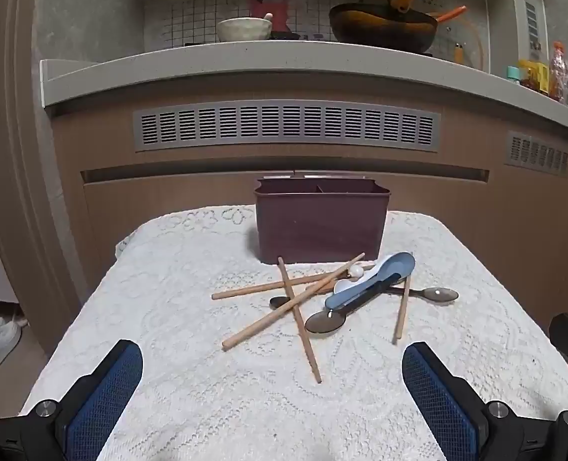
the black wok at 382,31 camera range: 24 inches
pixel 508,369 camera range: 9 inches
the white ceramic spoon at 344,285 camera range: 15 inches
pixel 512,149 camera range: 22 inches
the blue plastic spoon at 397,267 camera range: 16 inches
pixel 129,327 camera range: 12 inches
